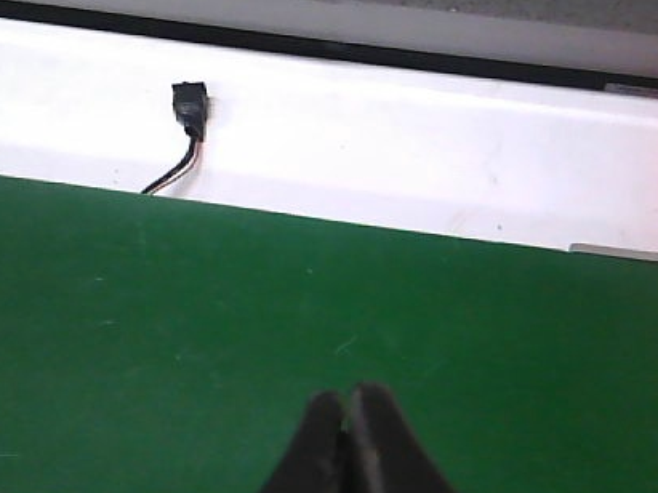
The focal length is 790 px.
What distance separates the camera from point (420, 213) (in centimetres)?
45.4

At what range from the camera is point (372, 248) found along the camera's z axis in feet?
1.175

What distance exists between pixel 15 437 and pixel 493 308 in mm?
202

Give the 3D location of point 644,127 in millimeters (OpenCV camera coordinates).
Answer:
(195, -74, 484)

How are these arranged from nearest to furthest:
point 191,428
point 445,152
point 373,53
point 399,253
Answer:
point 191,428
point 399,253
point 445,152
point 373,53

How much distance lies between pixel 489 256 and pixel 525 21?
0.630 ft

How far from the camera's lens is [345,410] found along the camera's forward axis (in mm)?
105

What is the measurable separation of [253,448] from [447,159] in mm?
235

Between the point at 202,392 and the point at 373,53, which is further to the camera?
the point at 373,53

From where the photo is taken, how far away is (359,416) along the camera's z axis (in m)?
0.101

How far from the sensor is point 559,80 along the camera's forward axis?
1.670 feet

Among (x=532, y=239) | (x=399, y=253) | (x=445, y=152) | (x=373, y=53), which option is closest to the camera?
(x=399, y=253)

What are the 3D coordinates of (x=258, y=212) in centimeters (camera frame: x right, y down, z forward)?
(-3.3, -1.6, 37.2)

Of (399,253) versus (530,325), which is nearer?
(530,325)

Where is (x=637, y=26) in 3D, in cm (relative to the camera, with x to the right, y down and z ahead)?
(17.6, -12.6, 44.7)

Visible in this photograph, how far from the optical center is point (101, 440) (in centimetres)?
31.5

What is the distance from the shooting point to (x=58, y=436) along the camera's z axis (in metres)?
0.317

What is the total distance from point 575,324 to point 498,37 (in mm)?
228

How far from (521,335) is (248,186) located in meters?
0.203

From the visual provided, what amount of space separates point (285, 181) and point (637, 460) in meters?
0.253

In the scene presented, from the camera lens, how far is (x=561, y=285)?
0.343 meters

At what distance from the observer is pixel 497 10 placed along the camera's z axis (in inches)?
18.04

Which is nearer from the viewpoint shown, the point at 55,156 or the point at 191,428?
the point at 191,428
